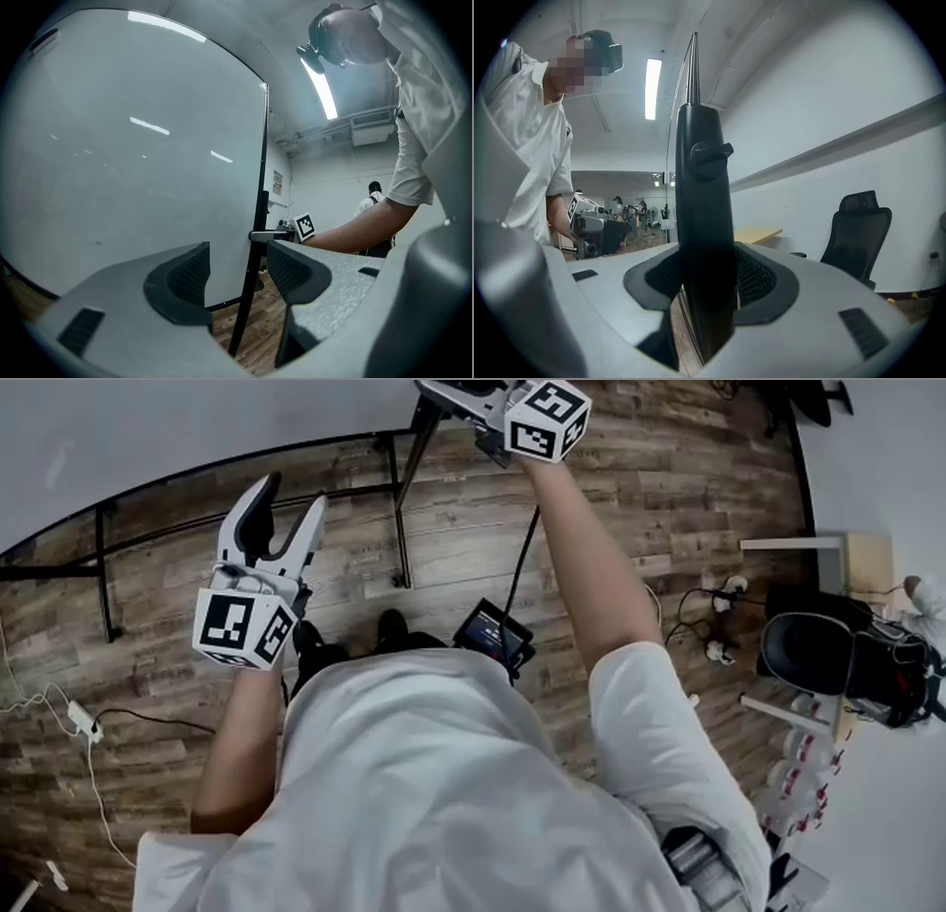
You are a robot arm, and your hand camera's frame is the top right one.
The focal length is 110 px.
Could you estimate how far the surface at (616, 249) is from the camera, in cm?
~19.5 cm
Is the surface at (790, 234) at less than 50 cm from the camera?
no
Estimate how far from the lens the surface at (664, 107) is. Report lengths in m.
~2.135 m
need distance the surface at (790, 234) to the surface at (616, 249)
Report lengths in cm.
~160.3 cm
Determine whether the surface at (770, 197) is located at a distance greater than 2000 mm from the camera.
no
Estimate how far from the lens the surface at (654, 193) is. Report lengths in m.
~5.061 m
